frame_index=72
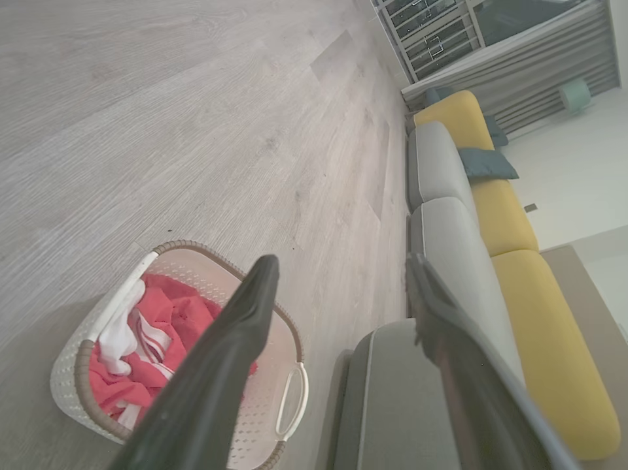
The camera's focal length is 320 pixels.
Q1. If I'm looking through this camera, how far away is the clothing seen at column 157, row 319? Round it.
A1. It's 46 centimetres away.

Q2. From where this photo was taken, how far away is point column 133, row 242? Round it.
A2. Point column 133, row 242 sits about 55 centimetres away.

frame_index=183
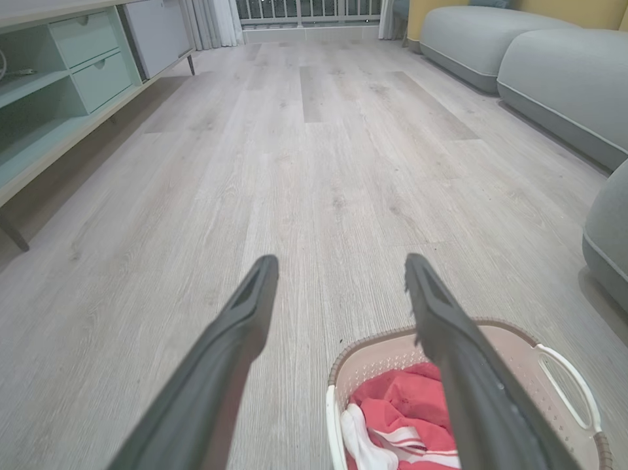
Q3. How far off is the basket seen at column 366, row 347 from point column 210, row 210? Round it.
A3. Best guess: 73 centimetres.

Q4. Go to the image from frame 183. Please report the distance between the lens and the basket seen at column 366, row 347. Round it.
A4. Maybe 45 centimetres.

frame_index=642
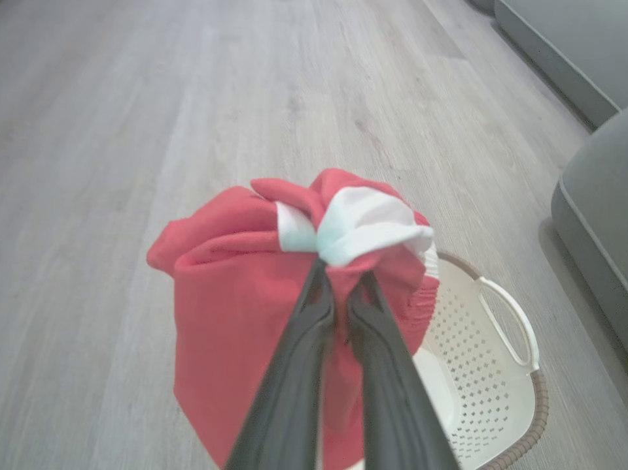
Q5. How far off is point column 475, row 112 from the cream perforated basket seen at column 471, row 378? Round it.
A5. I get 81 centimetres.

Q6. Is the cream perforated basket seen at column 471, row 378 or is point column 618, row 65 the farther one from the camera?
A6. The more distant is point column 618, row 65.

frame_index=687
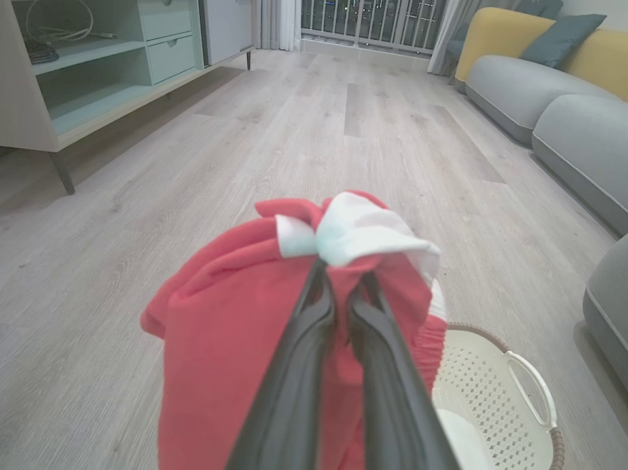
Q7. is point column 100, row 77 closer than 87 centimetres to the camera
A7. nope

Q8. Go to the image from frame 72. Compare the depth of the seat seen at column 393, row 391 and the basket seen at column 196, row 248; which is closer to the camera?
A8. Closer: the basket

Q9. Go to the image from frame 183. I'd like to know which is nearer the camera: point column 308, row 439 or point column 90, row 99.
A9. I'd say point column 308, row 439.

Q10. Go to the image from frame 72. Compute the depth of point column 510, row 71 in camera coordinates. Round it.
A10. Roughly 349 centimetres from the viewpoint.

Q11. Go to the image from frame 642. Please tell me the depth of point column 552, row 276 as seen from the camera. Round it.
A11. Maybe 58 centimetres.

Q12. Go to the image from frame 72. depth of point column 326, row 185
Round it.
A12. About 121 centimetres from the camera.

